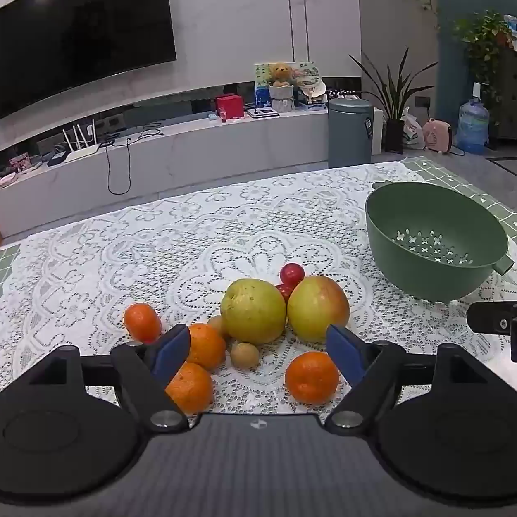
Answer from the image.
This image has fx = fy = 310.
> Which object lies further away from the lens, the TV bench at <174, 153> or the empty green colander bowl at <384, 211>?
The TV bench
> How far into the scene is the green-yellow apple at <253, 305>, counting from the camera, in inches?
Approx. 11.1 inches
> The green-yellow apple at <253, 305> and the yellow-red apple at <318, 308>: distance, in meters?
Approx. 0.061 meters
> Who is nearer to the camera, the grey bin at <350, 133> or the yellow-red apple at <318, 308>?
The yellow-red apple
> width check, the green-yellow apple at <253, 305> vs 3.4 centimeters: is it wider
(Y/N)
Y
